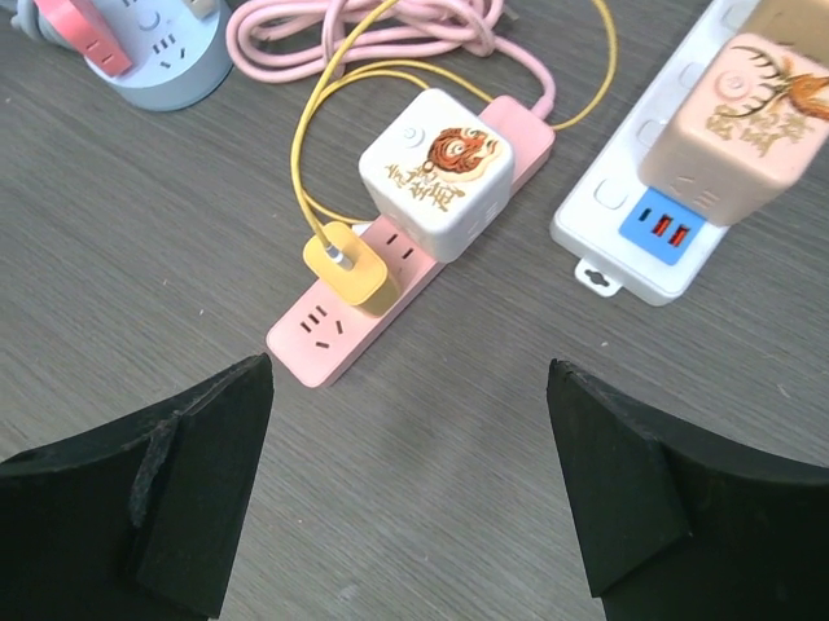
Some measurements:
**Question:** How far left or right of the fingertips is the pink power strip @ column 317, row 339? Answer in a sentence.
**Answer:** That's 2.1 inches to the left.

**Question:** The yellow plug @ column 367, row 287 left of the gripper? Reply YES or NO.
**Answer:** YES

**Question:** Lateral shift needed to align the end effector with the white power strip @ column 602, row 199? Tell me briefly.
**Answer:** 4.0 inches to the right.

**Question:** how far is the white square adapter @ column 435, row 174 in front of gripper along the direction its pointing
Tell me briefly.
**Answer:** About 4.4 inches along the axis.

